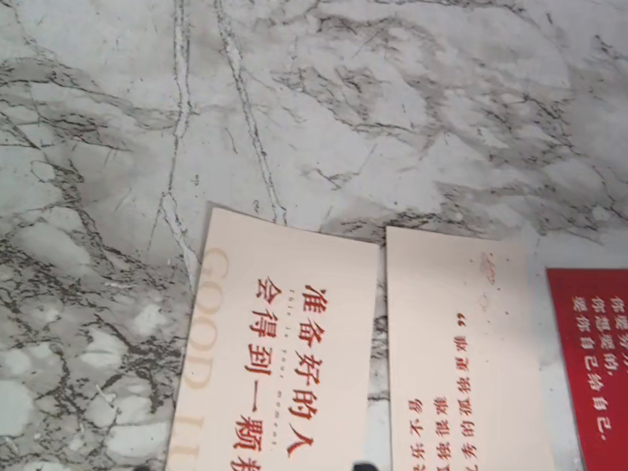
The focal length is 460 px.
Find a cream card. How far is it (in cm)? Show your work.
Location: (266, 447)
Edge pixels: (181, 378), (366, 397)
Size in the image = sqrt((366 - 181)^2 + (397 - 378)^2) = 186 px
Actual size: about 9.0 cm
Distance from the camera = focal length * actual size / size in the image = 460 * 9.0 / 186 = 22.3 cm
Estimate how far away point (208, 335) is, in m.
0.215
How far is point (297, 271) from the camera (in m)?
0.233
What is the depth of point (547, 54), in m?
0.313
